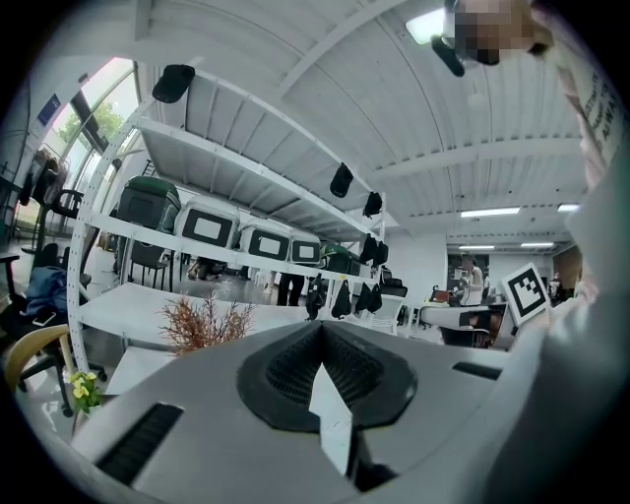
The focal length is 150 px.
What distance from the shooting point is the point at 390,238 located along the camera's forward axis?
4616mm

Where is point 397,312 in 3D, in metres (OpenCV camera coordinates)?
(0.900, 0.719, 1.500)

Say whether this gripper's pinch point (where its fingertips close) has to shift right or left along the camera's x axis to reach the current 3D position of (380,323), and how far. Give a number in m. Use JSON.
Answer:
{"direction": "right", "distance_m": 0.684}

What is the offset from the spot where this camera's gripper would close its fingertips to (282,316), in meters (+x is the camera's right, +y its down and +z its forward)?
(-0.283, 0.461, 0.954)

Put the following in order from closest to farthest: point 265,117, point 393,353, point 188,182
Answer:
point 393,353 < point 265,117 < point 188,182

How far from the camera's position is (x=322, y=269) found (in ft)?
3.789

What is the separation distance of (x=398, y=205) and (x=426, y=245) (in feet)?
6.162

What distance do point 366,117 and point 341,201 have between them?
114.2 centimetres

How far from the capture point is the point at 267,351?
61 mm

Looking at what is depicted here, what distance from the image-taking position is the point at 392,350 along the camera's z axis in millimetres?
59

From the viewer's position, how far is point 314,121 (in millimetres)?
1516

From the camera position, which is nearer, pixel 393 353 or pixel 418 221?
pixel 393 353

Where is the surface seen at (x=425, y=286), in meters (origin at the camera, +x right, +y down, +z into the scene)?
(3.155, 1.102, 3.734)

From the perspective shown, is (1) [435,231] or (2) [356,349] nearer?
(2) [356,349]

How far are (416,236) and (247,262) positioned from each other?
5013 millimetres

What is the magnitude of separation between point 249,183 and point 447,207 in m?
3.921

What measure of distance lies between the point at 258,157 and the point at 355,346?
1.439 metres

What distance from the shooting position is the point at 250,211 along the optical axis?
1180 millimetres

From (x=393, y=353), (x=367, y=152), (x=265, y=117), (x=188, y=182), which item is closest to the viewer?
(x=393, y=353)

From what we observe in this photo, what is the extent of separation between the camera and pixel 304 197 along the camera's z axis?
0.816 meters

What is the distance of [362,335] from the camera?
83mm

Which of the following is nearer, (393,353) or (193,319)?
(393,353)

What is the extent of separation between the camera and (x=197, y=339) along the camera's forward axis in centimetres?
22.6

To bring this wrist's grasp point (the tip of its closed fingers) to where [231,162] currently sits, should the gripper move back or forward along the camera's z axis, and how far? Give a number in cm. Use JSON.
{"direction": "forward", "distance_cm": 44.3}

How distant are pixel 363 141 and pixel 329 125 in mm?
540

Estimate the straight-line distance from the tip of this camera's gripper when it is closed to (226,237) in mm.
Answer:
752

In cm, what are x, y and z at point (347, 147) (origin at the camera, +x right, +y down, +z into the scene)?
(44.6, -152.4, 193.4)
